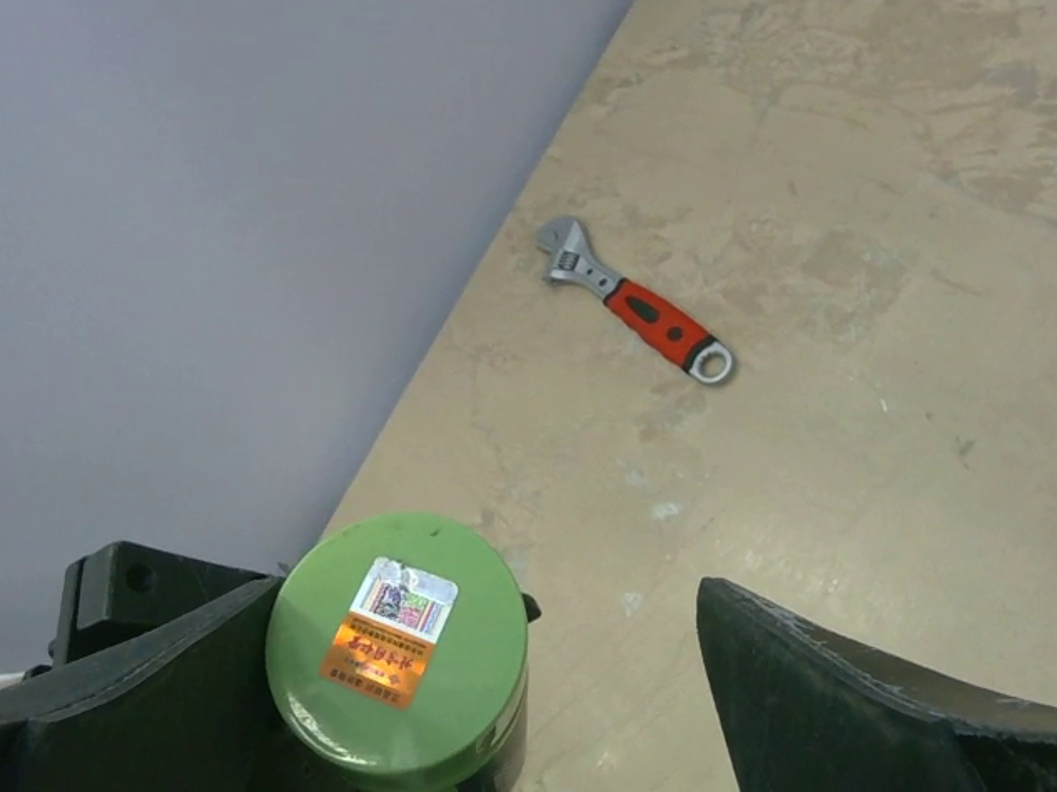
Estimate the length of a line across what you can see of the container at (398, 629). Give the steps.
Real span ≈ 4.4 cm
Opposite edges: (268, 652), (526, 652)
Span in the image = 526 − 268 = 258 px
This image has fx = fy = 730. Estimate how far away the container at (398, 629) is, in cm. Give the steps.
Distance = focal length × real span ÷ span in the image = 730 × 4.4 ÷ 258 = 12.4 cm
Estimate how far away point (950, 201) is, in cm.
48.2
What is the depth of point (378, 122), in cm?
65.5
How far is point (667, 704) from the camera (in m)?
0.476
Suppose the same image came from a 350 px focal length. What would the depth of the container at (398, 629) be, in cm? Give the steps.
Distance = focal length × real span ÷ span in the image = 350 × 4.4 ÷ 258 = 6.0 cm
